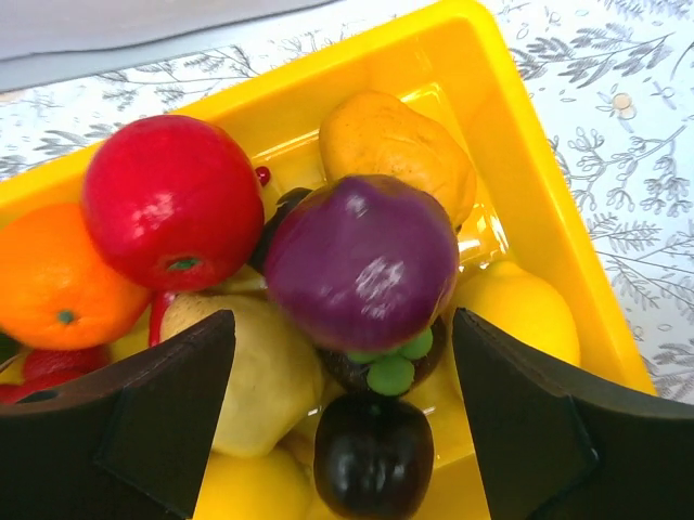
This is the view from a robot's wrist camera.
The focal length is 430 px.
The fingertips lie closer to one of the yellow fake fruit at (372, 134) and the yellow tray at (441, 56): the yellow fake fruit.
